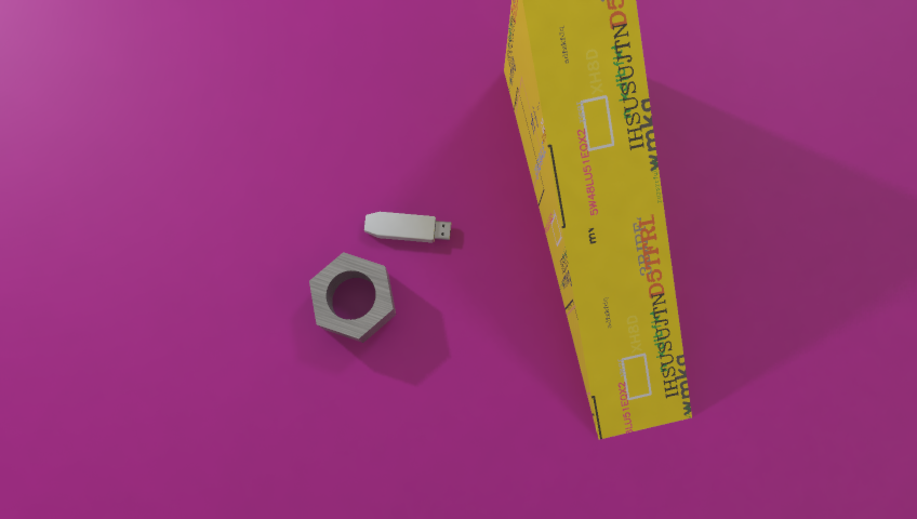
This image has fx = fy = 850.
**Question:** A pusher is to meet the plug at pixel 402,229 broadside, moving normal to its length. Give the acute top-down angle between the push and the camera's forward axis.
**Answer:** ~5°.

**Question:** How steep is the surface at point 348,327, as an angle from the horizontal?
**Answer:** ~1°.

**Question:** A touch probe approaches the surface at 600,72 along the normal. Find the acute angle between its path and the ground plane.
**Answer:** ~61°.

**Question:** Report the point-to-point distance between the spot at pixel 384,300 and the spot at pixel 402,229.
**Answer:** ~3 centimetres.

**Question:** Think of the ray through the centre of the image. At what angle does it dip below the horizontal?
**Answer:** ~79°.

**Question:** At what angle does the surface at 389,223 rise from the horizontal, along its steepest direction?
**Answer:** ~0°.

